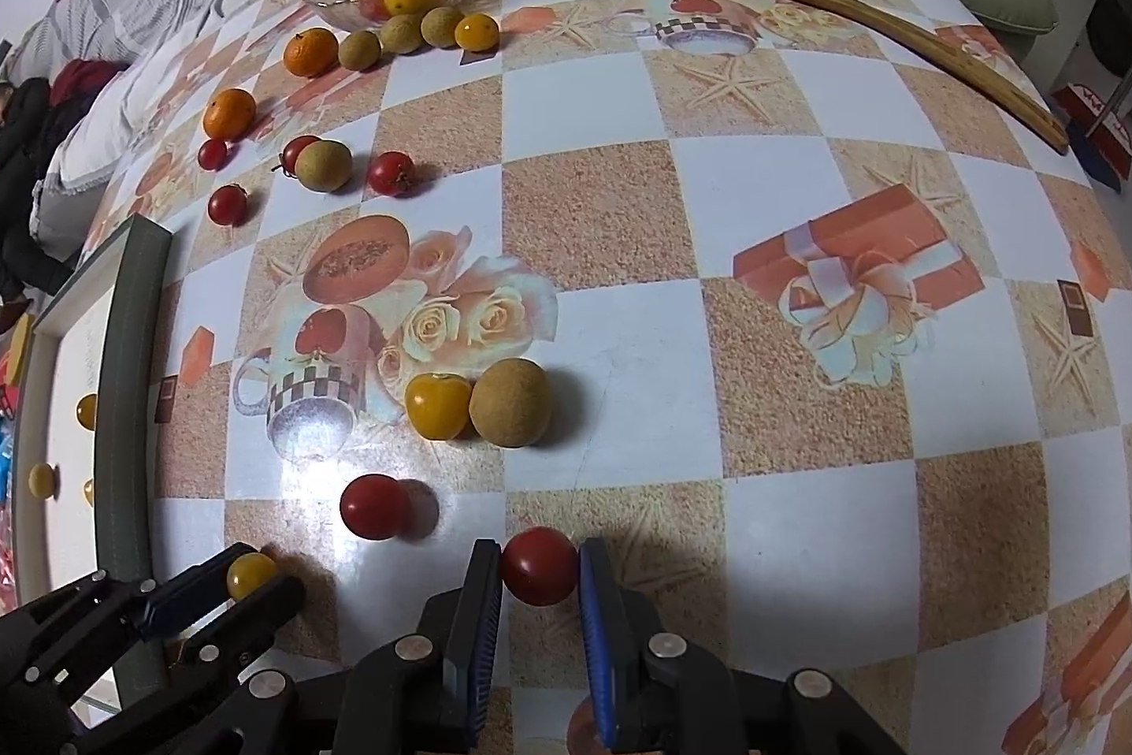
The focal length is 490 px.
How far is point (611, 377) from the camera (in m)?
0.145
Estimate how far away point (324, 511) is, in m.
0.163
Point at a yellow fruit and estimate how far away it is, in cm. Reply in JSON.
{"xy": [476, 31], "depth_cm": 17.4}
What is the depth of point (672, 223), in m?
0.149
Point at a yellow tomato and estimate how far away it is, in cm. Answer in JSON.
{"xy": [436, 402], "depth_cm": 13.9}
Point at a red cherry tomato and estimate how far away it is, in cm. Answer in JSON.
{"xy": [392, 167], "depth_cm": 16.5}
